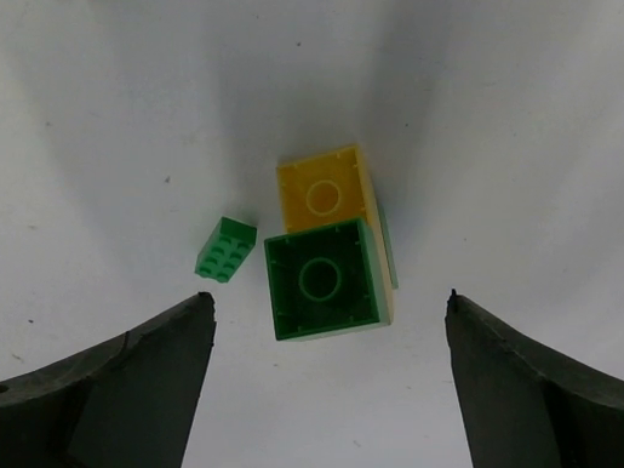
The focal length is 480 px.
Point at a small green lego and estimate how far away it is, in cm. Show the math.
Pixel: (225, 249)
Edge pixels: (209, 239), (244, 261)
Apparent size = sqrt((244 - 209)^2 + (261 - 239)^2) = 41 px
Actual size: about 1.7 cm
Depth = focal length * actual size / apparent size = 480 * 1.7 / 41 = 19.9 cm
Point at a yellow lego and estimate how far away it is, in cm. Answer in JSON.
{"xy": [324, 190], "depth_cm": 16.5}
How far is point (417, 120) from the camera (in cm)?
16.3
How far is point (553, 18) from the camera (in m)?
0.136
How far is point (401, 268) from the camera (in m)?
0.230
